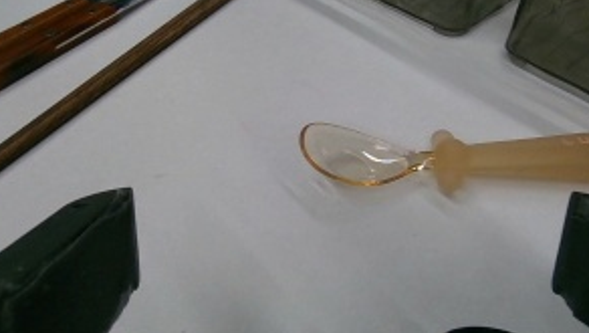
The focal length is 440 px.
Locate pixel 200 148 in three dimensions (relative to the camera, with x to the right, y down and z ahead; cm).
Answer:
(-3.9, -0.8, 18.3)

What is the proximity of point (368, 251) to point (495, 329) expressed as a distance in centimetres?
4.6

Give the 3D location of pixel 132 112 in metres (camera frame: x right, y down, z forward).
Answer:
(-0.075, -0.025, 0.203)

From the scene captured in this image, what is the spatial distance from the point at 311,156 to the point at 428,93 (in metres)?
0.062

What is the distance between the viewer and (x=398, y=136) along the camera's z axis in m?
0.178

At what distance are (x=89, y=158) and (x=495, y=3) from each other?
0.677 feet

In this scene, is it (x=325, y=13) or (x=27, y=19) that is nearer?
(x=325, y=13)

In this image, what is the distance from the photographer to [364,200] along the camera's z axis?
0.521 feet

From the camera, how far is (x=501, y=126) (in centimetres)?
17.6

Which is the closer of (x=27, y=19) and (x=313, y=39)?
(x=313, y=39)

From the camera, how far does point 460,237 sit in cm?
14.5

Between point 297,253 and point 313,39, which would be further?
point 313,39

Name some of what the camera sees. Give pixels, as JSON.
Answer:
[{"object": "clear amber spoon", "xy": [529, 158]}]

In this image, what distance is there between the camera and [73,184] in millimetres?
177

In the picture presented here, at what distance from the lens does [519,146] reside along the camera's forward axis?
15.6 cm

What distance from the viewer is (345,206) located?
15.8cm

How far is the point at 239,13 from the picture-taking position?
25.0 centimetres

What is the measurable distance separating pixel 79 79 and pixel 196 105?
2.70 inches
